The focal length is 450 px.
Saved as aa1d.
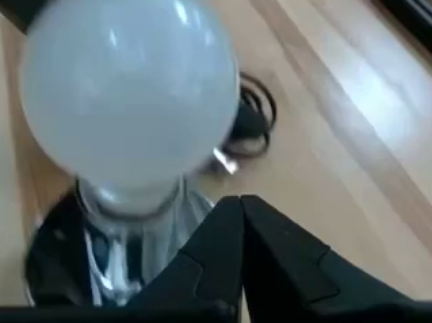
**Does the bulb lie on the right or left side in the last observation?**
Left.

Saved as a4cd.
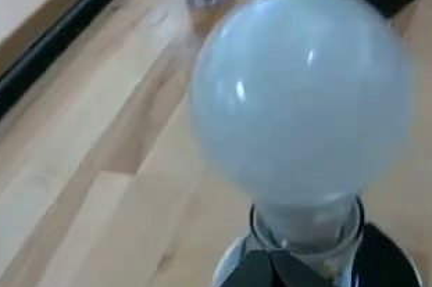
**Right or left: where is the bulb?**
Right.

